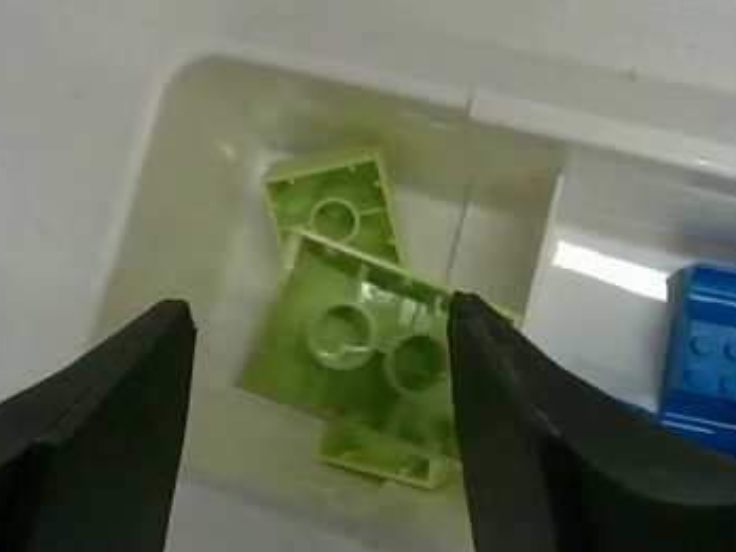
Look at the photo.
In this image, the depth of the spot at (x=5, y=498) is roughly seven centimetres.
The estimated distance from the spot at (x=43, y=366) to the spot at (x=320, y=415) is ten centimetres.
Between the spot at (x=402, y=457) and the spot at (x=41, y=237), the one that lies farther from the camera is the spot at (x=41, y=237).
The distance between the lens and the spot at (x=43, y=366) is twenty-five centimetres.
In this photo, of the spot at (x=328, y=485) and the spot at (x=734, y=288), the more distant one is the spot at (x=328, y=485).
The scene depth at the spot at (x=320, y=415) is twenty-one centimetres.
